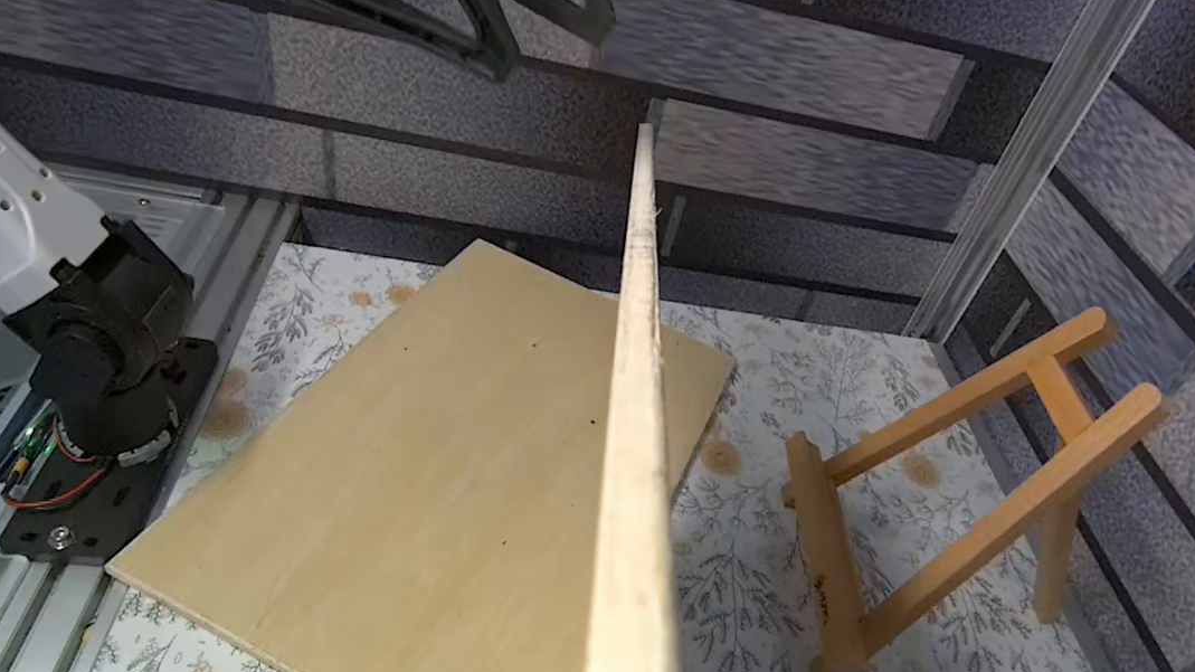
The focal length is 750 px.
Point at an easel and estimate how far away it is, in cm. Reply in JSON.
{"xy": [1097, 438], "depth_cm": 43.1}
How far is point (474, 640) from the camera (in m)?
0.490
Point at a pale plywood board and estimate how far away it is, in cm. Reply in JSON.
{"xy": [381, 550], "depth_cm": 51.7}
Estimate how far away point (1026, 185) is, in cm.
78.9
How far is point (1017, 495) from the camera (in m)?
0.459
